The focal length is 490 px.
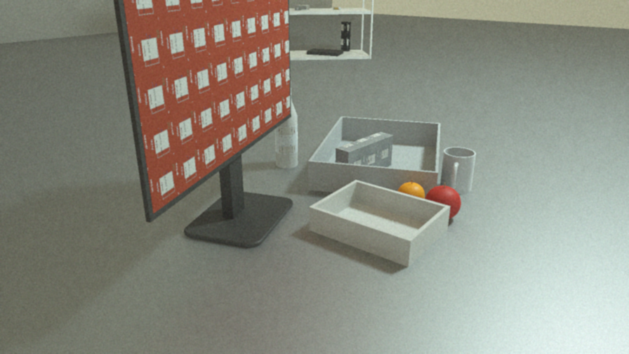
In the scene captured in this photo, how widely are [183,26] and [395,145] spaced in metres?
0.874

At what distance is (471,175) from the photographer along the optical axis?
1167 mm

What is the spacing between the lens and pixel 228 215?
3.395 ft

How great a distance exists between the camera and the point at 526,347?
0.697 metres

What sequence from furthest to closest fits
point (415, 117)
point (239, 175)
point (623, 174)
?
point (415, 117), point (623, 174), point (239, 175)

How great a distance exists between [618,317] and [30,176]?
4.346 feet

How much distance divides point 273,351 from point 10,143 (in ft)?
4.114

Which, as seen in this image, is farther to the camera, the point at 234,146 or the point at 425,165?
the point at 425,165

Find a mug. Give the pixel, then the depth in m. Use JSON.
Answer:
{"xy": [458, 168], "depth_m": 1.151}

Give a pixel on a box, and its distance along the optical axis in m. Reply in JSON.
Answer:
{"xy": [367, 151], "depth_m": 1.240}

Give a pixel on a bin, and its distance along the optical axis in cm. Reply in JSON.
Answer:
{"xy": [381, 215], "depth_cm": 106.7}

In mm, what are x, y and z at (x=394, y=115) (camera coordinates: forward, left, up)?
(1813, -293, 226)

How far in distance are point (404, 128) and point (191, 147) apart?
0.820 meters

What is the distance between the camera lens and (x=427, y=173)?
1.108 meters

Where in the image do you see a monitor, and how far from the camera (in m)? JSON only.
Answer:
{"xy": [206, 105], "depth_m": 0.851}

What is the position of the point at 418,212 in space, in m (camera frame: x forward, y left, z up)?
(1.035, -0.219, -0.074)

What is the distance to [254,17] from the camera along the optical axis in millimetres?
993

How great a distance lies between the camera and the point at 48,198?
115.2 centimetres

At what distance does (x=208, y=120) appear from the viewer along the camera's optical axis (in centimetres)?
86.4

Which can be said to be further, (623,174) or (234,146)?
(623,174)

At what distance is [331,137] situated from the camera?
138.4 centimetres
